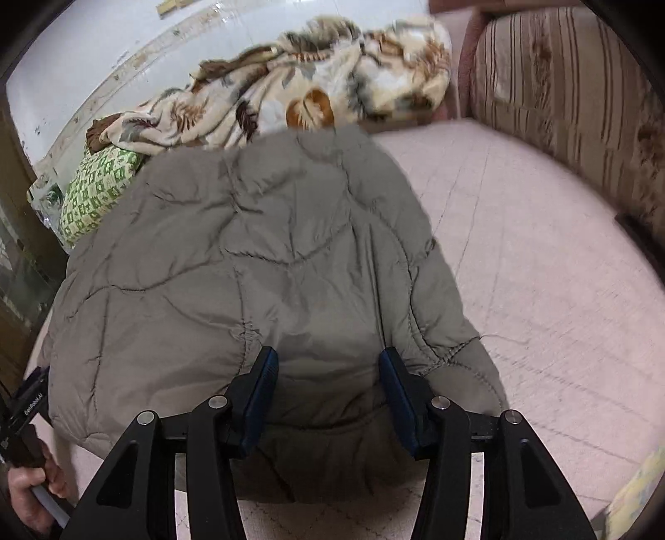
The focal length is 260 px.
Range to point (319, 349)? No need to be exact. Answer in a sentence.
The depth is 4 inches.
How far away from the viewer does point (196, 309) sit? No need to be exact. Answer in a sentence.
Point (196, 309) sits about 5 inches away.
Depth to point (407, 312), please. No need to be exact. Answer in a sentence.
Its depth is about 4 inches.
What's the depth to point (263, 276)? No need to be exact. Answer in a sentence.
It's 5 inches away.
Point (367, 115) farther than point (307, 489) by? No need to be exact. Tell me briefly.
15 inches behind.
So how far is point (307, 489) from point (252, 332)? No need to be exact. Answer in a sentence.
I get 3 inches.
